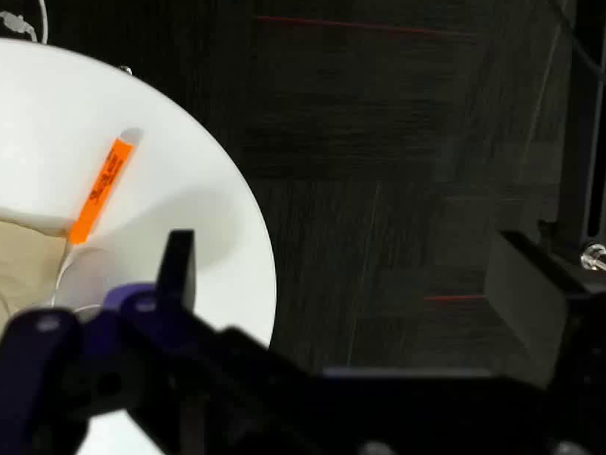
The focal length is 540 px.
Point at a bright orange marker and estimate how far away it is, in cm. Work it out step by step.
Pixel: (116, 159)
Edge pixels: (73, 244), (125, 141)
Size in pixels = √((125 − 73)² + (244 − 141)²) = 115 px
Physical size ≈ 12.2 cm
Depth = focal length × physical size / size in pixels = 540 × 12.2 / 115 = 57.3 cm
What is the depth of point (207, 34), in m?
1.288
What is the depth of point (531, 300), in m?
0.136
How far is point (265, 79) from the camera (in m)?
1.356
